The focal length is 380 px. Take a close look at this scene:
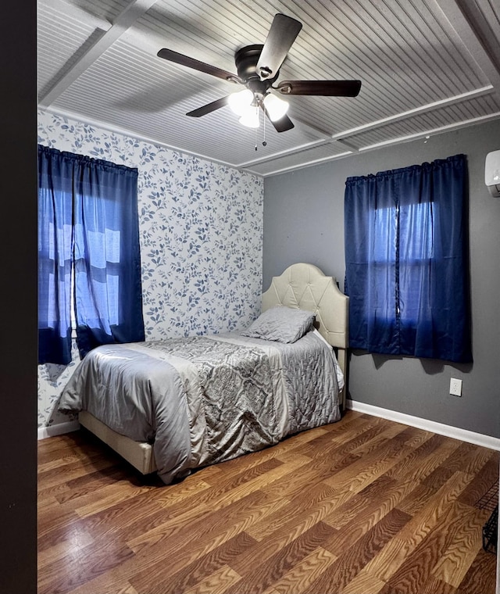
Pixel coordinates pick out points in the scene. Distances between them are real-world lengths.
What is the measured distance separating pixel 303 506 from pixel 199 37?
2532 mm

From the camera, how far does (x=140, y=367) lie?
2355 millimetres

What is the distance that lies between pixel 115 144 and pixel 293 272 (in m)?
2.05

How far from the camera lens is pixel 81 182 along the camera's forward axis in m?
2.95

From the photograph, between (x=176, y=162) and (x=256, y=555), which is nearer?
(x=256, y=555)

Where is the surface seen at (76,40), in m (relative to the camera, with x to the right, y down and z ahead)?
(-0.91, -1.34, 1.98)

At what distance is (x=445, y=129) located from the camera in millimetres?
3004

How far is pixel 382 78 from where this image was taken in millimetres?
2307

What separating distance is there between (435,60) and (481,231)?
133 cm

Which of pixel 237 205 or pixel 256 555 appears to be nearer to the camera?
pixel 256 555

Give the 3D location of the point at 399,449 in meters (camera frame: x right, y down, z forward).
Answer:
(1.09, 1.11, 2.77)

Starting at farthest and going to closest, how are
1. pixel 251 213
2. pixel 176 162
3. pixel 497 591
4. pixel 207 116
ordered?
pixel 251 213, pixel 176 162, pixel 207 116, pixel 497 591

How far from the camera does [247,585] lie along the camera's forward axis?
1506 millimetres

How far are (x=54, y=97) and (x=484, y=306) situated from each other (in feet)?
11.2

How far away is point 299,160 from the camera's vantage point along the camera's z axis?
383 cm

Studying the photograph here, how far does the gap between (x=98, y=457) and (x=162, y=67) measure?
8.26ft

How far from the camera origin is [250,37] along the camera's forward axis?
195 centimetres

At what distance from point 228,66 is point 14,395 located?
2.27 metres

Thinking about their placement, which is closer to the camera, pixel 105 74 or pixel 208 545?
pixel 208 545

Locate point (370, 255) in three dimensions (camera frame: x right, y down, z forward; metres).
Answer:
(1.10, -0.37, 3.44)

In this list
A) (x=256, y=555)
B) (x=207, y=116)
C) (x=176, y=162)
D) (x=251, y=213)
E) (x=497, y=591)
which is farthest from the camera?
(x=251, y=213)

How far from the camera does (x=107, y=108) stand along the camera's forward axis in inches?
108

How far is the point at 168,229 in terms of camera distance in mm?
3539
